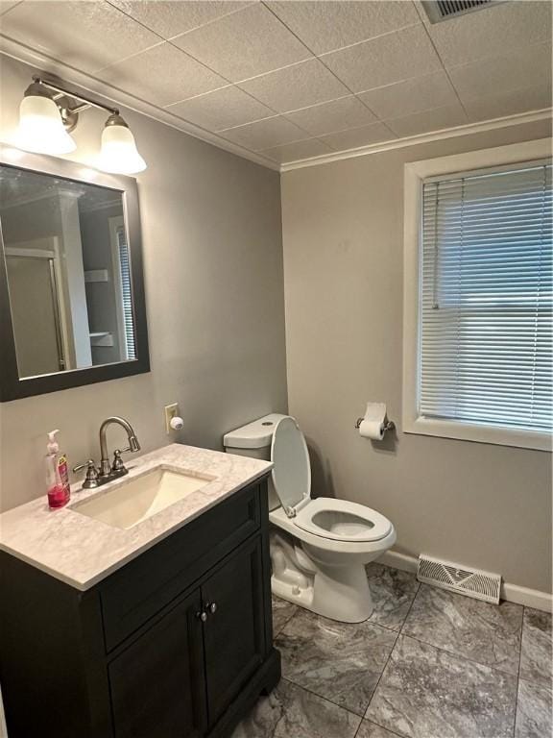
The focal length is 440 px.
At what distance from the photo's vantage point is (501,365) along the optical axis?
2.15m

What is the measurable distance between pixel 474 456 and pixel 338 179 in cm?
163

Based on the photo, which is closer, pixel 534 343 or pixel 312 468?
pixel 534 343

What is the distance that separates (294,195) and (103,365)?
1553mm

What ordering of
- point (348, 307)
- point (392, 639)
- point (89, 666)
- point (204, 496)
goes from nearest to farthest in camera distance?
point (89, 666) → point (204, 496) → point (392, 639) → point (348, 307)

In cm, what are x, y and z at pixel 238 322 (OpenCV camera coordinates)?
(-20, -24, 230)

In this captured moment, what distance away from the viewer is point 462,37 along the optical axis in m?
1.31

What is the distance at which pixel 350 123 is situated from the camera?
1.95 metres

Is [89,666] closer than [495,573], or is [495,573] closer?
[89,666]

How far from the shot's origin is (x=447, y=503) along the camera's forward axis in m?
2.35

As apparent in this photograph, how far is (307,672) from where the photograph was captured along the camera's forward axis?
1.85 meters

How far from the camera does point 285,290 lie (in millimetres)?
2668

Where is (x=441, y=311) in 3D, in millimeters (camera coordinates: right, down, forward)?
(846, -293, 2266)

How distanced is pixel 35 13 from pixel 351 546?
211 centimetres

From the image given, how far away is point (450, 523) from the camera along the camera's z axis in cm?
236

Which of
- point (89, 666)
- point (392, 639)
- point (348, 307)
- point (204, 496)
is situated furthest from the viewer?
point (348, 307)

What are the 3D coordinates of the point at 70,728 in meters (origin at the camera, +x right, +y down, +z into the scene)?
(-0.53, 0.93, 1.14)

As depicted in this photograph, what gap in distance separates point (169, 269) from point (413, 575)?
2.08 metres

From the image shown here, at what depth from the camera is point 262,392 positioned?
8.25ft

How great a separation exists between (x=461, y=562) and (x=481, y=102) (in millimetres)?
2188

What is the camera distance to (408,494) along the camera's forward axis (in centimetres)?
246

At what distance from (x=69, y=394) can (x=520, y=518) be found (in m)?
2.12
